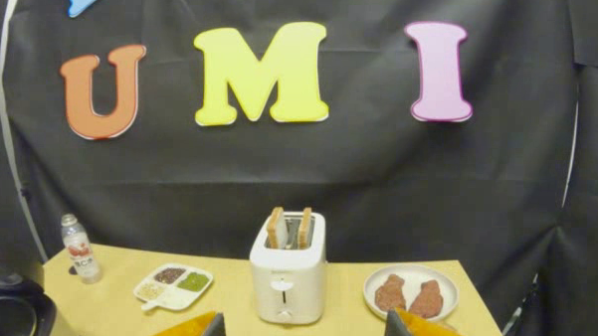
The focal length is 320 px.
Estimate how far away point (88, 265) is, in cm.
63.0
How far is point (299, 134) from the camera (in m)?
0.80
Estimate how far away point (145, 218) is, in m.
0.87
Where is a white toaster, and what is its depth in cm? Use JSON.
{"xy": [289, 268], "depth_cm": 51.0}
